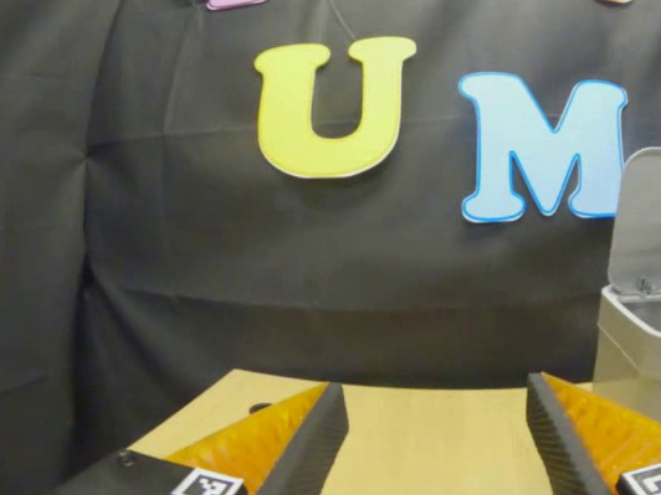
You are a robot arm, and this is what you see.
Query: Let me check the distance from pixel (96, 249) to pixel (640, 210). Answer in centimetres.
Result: About 127.6 cm.
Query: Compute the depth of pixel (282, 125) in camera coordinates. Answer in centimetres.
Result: It's roughly 83.1 cm from the lens.
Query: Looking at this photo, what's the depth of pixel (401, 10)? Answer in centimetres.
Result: Estimated at 74.2 cm.
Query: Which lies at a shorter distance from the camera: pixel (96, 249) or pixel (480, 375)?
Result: Pixel (480, 375), I think.
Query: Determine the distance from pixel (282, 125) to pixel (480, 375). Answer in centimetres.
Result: That's roughly 74.7 cm.
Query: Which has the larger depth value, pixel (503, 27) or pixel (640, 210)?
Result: Pixel (503, 27), I'd say.
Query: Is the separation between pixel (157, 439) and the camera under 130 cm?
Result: Yes
